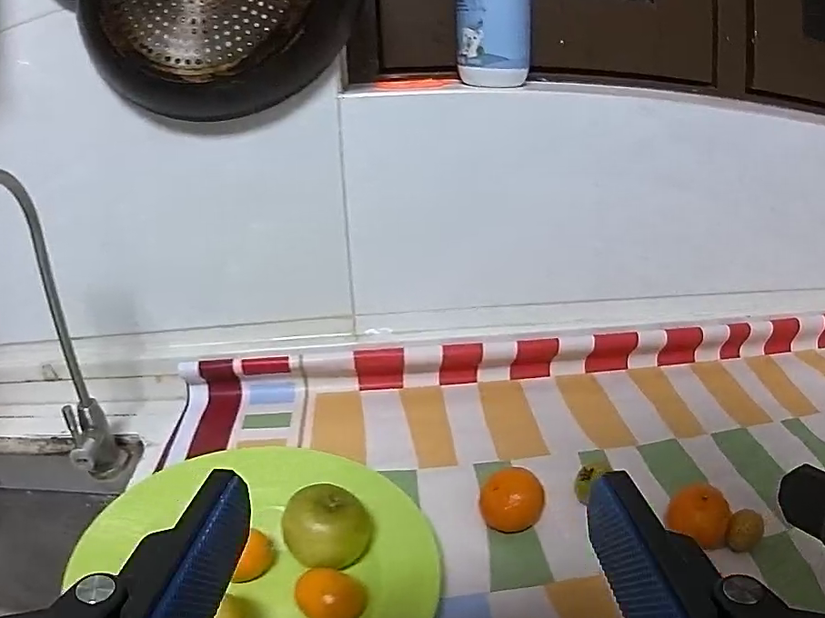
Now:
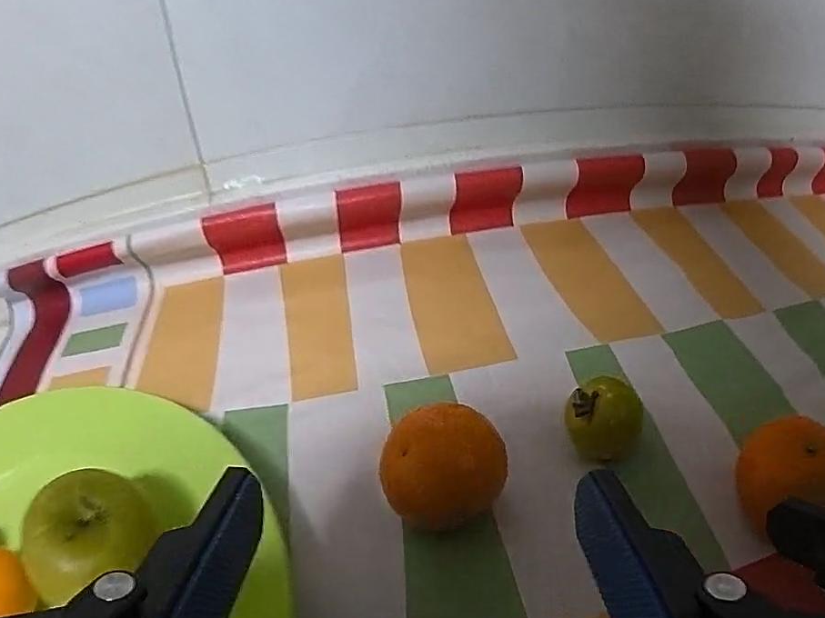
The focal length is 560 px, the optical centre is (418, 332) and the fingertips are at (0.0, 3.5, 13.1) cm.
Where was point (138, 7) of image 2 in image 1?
[326, 201]
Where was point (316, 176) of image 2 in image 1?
[428, 333]
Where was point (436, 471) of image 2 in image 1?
[512, 500]
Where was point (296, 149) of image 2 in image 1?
[418, 315]
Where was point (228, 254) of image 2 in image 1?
[363, 377]
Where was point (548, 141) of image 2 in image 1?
[577, 321]
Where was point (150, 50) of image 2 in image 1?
[331, 235]
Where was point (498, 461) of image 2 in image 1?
[541, 499]
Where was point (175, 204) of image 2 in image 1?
[330, 339]
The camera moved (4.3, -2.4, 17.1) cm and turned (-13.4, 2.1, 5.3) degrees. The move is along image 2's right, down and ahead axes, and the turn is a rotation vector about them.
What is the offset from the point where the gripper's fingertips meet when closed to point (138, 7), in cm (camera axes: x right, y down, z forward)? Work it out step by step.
In image 1: (326, 201)
Lens distortion: too large to triangulate
Depth ≈ 22.4 cm
Right of the camera ≈ -14.2 cm
Down from the camera ≈ -16.5 cm
From the fingertips = (right, down, depth) - fingertips = (-14.2, -16.5, 22.4) - (0.0, 3.5, 13.1) = (-14.2, -20.0, 9.3) cm
Would closing now pinch that exact spot? no
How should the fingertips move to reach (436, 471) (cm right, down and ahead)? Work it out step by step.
In image 1: (512, 500)
Lens distortion: too large to triangulate
Depth ≈ 16.1 cm
Right of the camera = (x - centre x) × depth / focal length = (436 - 418) × 16.1 / 560 = 0.5 cm
Down from the camera = (y - centre y) × depth / focal length = (471 - 332) × 16.1 / 560 = 4.0 cm
From the fingertips = (right, down, depth) - fingertips = (0.5, 4.0, 16.1) - (0.0, 3.5, 13.1) = (0.5, 0.5, 3.0) cm
Would closing now pinch that exact spot? no
